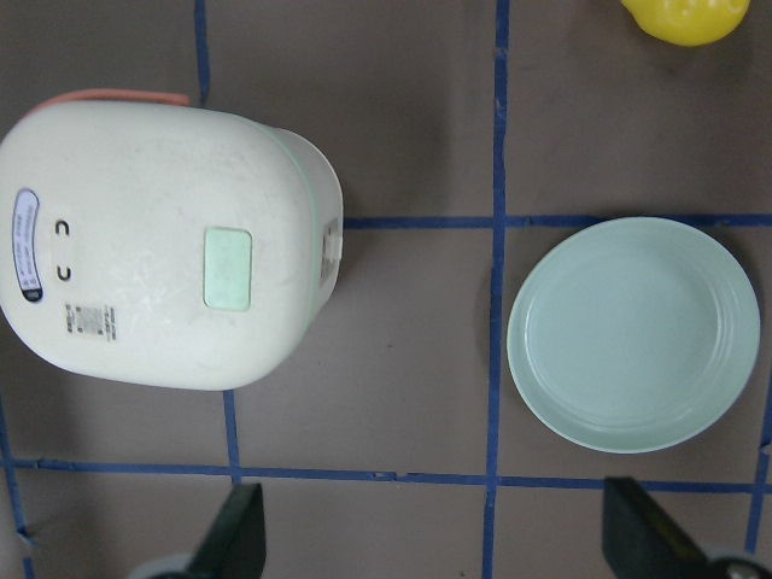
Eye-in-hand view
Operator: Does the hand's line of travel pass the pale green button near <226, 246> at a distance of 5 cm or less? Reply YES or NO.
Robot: NO.
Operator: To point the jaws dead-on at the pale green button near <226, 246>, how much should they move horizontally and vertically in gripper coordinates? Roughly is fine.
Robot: 10 cm to the left, 7 cm up.
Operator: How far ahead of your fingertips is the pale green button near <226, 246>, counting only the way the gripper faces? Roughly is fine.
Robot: Approximately 15 cm.
